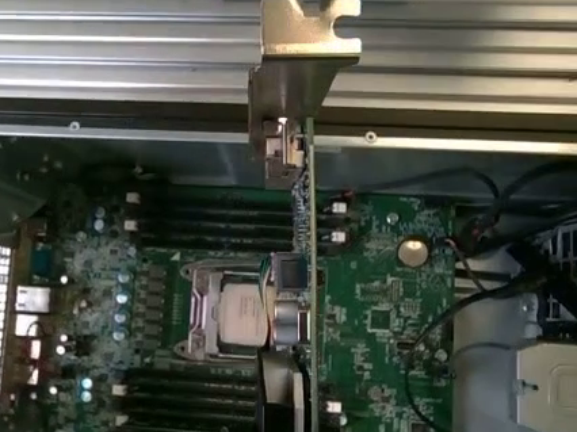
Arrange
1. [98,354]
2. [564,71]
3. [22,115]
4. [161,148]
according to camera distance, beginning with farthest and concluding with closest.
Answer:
[564,71], [98,354], [161,148], [22,115]

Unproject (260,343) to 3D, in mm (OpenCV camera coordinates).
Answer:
(-20, 88, 368)

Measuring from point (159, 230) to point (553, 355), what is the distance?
0.851ft

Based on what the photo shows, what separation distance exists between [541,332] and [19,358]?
363mm

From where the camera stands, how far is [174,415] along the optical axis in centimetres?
36.4

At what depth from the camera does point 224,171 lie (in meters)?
0.354

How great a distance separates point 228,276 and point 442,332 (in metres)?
0.153

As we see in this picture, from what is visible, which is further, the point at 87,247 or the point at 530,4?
the point at 530,4

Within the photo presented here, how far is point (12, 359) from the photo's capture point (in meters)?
0.350

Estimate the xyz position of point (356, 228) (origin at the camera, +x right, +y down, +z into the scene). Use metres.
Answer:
(0.048, 0.009, 0.390)

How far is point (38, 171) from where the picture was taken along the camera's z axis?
32.5 centimetres

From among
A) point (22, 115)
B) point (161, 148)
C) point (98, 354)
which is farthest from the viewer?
point (98, 354)

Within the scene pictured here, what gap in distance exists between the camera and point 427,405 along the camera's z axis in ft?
1.218

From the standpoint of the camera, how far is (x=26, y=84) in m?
0.425

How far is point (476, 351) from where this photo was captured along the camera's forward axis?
1.265 feet

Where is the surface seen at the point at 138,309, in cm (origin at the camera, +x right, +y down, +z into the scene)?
(-10.9, 6.8, 37.8)

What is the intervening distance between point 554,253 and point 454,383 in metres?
0.112

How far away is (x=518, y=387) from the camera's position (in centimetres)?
29.7

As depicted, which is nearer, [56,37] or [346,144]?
[346,144]

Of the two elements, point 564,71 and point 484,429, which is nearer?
point 484,429

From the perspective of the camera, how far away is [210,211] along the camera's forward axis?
388 mm

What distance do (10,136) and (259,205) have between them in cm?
18.5

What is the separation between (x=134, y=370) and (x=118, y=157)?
15.1 cm
